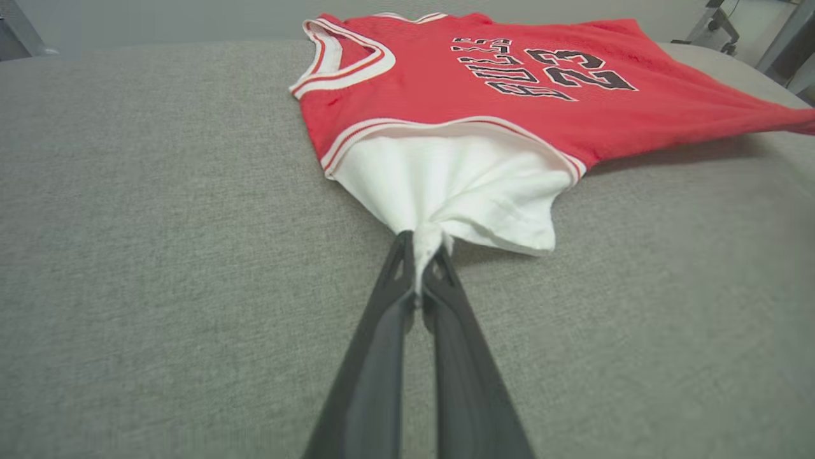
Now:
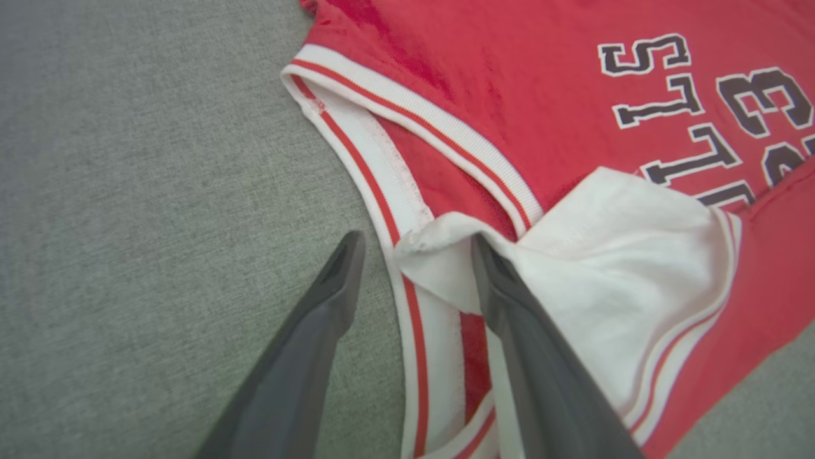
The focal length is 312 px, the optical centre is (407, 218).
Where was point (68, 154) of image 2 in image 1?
[198, 188]
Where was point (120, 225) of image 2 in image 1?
[227, 240]
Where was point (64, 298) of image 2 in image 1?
[172, 286]
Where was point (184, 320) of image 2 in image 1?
[260, 315]
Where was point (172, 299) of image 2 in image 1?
[254, 297]
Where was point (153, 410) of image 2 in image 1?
[220, 385]
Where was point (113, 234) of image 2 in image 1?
[220, 245]
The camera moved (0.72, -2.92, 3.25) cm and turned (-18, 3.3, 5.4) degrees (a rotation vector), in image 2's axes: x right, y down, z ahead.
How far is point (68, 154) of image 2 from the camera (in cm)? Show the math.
Same point in image 1: (198, 188)
Lens distortion: too large to triangulate
Estimated depth ≈ 11.3 cm
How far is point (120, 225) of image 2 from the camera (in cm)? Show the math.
Same point in image 1: (227, 240)
Lens distortion: too large to triangulate
Estimated depth ≈ 10.8 cm
